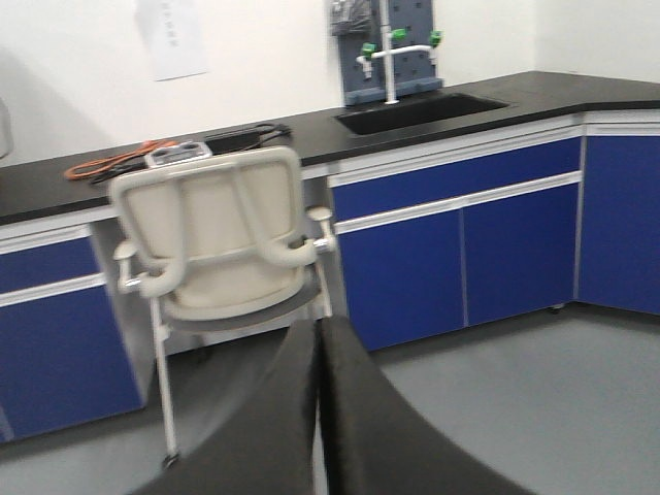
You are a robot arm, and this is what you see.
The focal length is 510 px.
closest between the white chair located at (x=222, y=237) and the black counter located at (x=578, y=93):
white chair
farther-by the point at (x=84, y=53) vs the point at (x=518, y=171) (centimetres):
29
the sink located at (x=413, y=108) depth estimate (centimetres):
186
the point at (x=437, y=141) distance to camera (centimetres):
144
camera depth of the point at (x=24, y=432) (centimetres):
150
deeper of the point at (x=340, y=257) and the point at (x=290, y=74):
point at (x=290, y=74)
